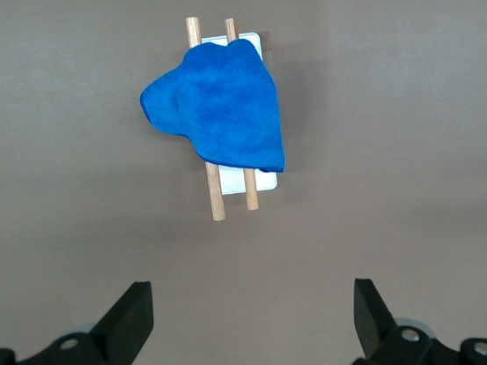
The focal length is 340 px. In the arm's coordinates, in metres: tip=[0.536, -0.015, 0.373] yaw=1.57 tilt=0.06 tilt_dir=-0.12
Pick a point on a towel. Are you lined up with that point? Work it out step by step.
Towel: pixel (216, 100)
Going straight down, the gripper lands at: (270, 170)
Offset right in the image ≈ -0.058 m
Offset up in the image ≈ 0.092 m
Image right, in the arm's axes = (cos(yaw), sin(yaw)) = (cos(1.57), sin(1.57)) = (0.001, 1.000)
Image up, in the arm's axes = (-sin(yaw), cos(yaw)) = (-1.000, 0.001)
Move = offset right × image right + offset up × image up = -0.058 × (0.001, 1.000) + 0.092 × (-1.000, 0.001) = (-0.092, -0.058) m
New position = tip + move = (0.536, -0.015) + (-0.092, -0.058) = (0.444, -0.073) m
Distance to move = √((-0.092)² + (-0.058)²) = 0.109 m
Lined up (within 0.02 m)? 0.109 ≥ 0.02, so no
